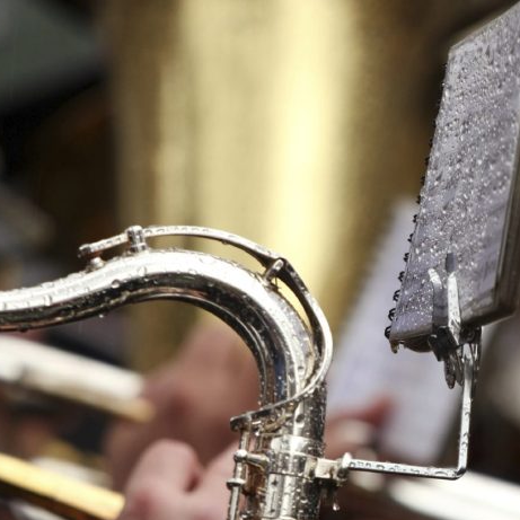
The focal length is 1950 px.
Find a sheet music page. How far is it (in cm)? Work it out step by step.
Position in the image: (390, 369)
Edges: (397, 206), (411, 461)
Span in the image = sqrt((411 - 397)^2 + (461 - 206)^2) = 255 px
True span ≈ 13.3 cm
Depth = focal length * true span / span in the image = 1950 * 13.3 / 255 = 101.7 cm
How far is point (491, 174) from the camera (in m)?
0.69
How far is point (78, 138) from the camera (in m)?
1.61
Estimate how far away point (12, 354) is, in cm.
125.9
